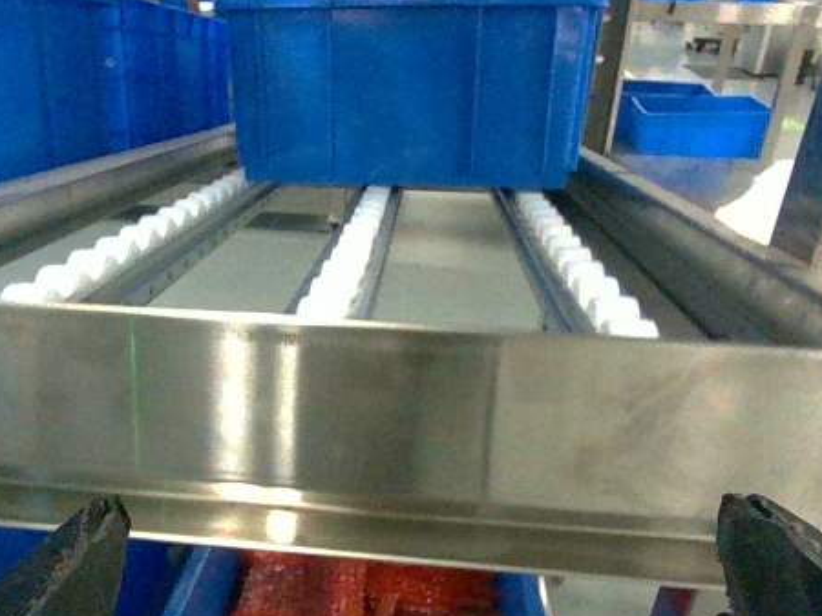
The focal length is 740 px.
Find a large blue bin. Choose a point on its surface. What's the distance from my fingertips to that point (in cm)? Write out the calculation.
Where the fingertips would meet: at (415, 528), depth ~ 10.1 cm
Large blue bin: at (415, 46), depth ~ 65.7 cm
Forward = object depth - fingertip depth = 65.7 - 10.1 = 55.6 cm
Right of the fingertips ~ 4.9 cm
Down from the fingertips ~ -30.8 cm
Straight-line distance = sqrt(forward**2 + right**2 + down**2) = sqrt(55.6**2 + 4.9**2 + (-30.8)**2) = 63.7 cm
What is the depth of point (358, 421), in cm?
26.6
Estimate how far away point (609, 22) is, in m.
0.887
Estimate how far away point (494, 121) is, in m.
0.674
